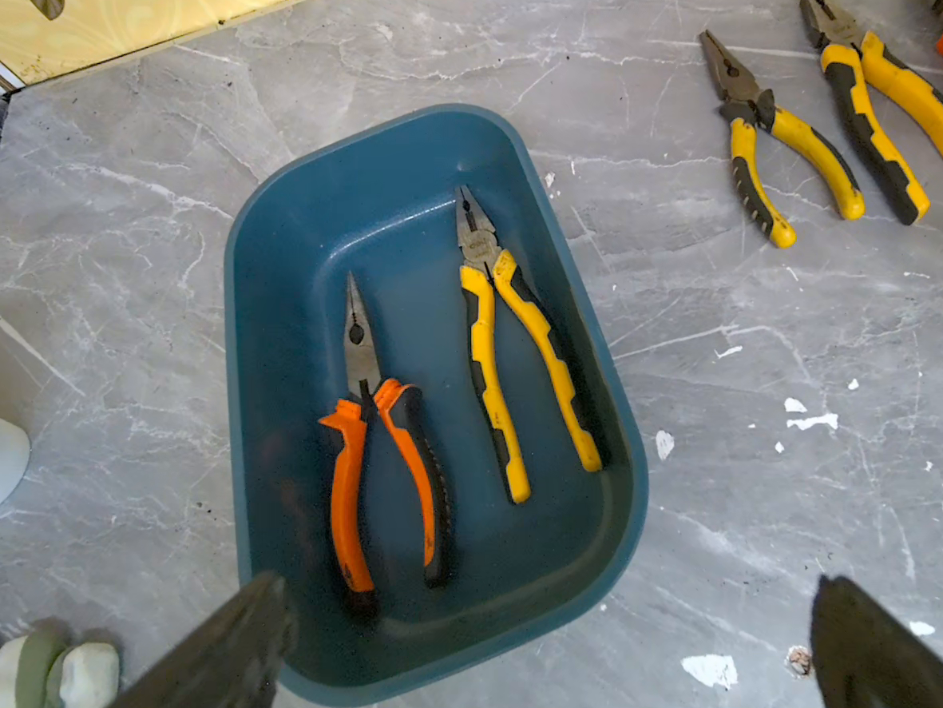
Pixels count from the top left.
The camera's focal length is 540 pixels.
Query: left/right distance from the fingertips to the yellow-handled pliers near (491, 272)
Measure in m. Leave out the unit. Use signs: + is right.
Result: -0.028
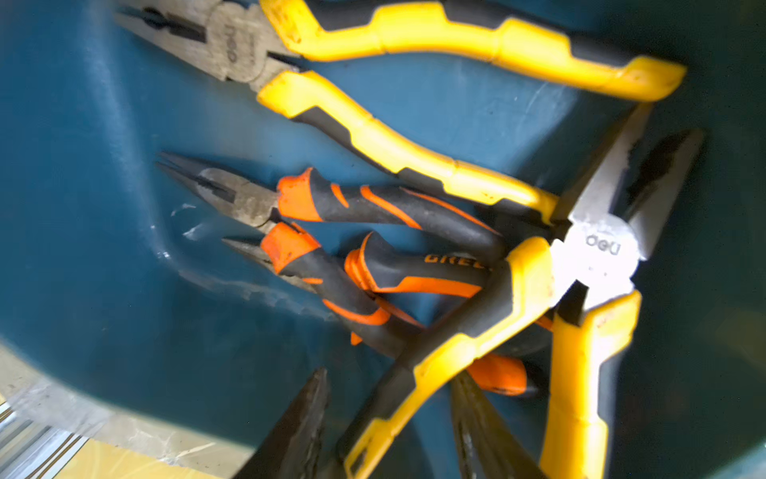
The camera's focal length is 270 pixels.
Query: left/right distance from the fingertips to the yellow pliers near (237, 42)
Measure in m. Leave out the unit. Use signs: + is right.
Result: -0.047
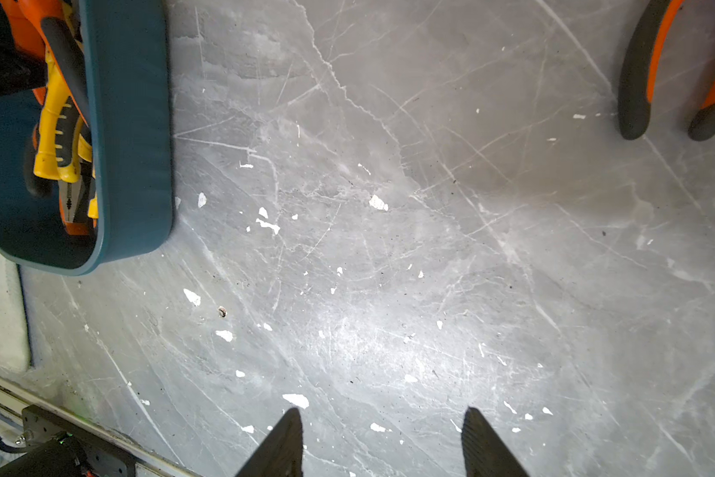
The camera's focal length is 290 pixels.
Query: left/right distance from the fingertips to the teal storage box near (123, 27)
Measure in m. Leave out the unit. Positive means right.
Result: -0.185
